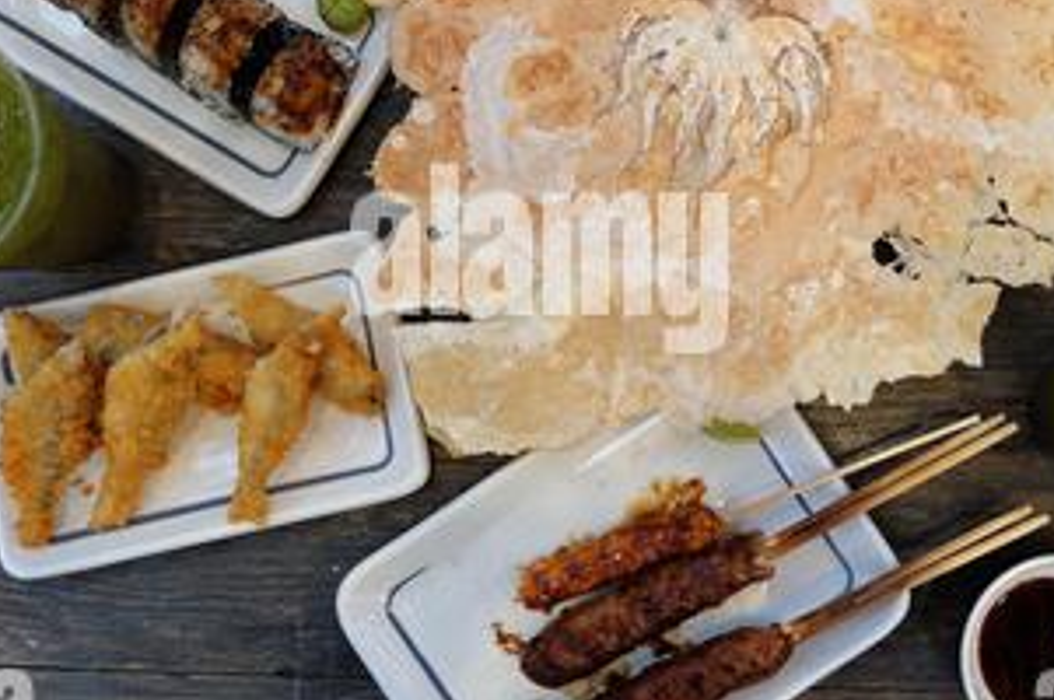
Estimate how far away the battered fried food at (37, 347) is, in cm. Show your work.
Opposite edges: (19, 308), (19, 382)
Physical size ~ 2.9 cm
Size in the image = 382 - 308 = 74 px
Focal length ~ 1630 px
Distance = focal length * physical size / size in the image = 1630 * 2.9 / 74 = 63.9 cm
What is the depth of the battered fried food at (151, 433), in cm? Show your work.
Opposite edges: (195, 316), (92, 528)
Physical size ~ 9.2 cm
Size in the image = sqrt((195 - 92)**2 + (528 - 316)**2) = 236 px
Distance = focal length * physical size / size in the image = 1630 * 9.2 / 236 = 63.5 cm
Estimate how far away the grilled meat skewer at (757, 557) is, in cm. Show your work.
Opposite edges: (524, 675), (999, 414)
Physical size ~ 20.3 cm
Size in the image = sqrt((999 - 524)**2 + (675 - 414)**2) = 542 px
Distance = focal length * physical size / size in the image = 1630 * 20.3 / 542 = 61.0 cm
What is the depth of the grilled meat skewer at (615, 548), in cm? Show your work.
Opposite edges: (516, 598), (722, 515)
Physical size ~ 8.6 cm
Size in the image = sqrt((722 - 516)**2 + (598 - 515)**2) = 222 px
Distance = focal length * physical size / size in the image = 1630 * 8.6 / 222 = 63.1 cm
